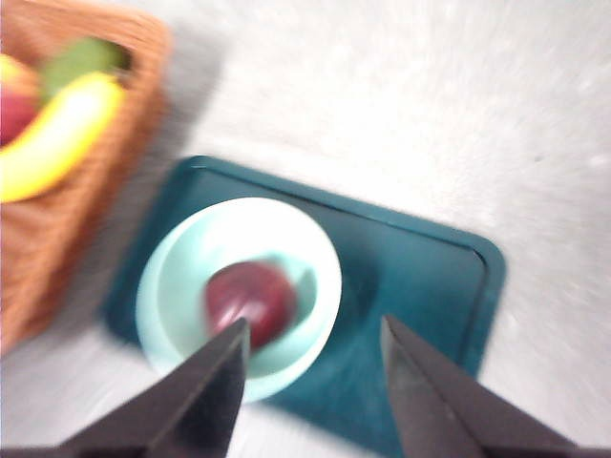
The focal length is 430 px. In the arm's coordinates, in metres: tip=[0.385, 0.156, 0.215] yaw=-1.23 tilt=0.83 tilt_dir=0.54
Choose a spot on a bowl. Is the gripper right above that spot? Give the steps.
Bowl: at (172, 286)
Spot straight below the gripper: (371, 387)
Offset right in the picture ≈ -0.121 m
Offset up in the picture ≈ 0.058 m
Picture right, in the arm's axes = (cos(yaw), sin(yaw)) = (cos(-1.23), sin(-1.23)) = (0.334, -0.942)
Picture up, in the arm's axes = (-sin(yaw), cos(yaw)) = (0.942, 0.334)
Move = offset right * picture right + offset up * picture up = -0.121 * (0.334, -0.942) + 0.058 * (0.942, 0.334) = (0.014, 0.133) m
Target = tip + move = (0.385, 0.156) + (0.014, 0.133) = (0.399, 0.289) m
Length of the move = sqrt(0.014^2 + 0.133^2) = 0.134 m
Lined up (within 0.02 m)? 0.134 >= 0.02, so no
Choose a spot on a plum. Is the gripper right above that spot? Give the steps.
Plum: at (250, 300)
Spot straight below the gripper: (371, 387)
Offset right in the picture ≈ -0.062 m
Offset up in the picture ≈ 0.042 m
Picture right, in the arm's axes = (cos(yaw), sin(yaw)) = (cos(-1.23), sin(-1.23)) = (0.334, -0.942)
Picture up, in the arm's axes = (-sin(yaw), cos(yaw)) = (0.942, 0.334)
Move = offset right * picture right + offset up * picture up = -0.062 * (0.334, -0.942) + 0.042 * (0.942, 0.334) = (0.019, 0.072) m
Target = tip + move = (0.385, 0.156) + (0.019, 0.072) = (0.404, 0.228) m
Length of the move = sqrt(0.019^2 + 0.072^2) = 0.074 m
Lined up (within 0.02 m)? 0.074 >= 0.02, so no
